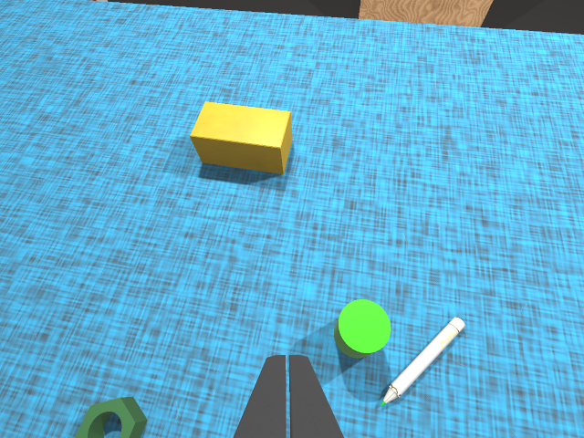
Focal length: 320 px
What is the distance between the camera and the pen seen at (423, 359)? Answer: 255 millimetres
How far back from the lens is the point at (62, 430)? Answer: 253 millimetres
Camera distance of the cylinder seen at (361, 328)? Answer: 233 millimetres
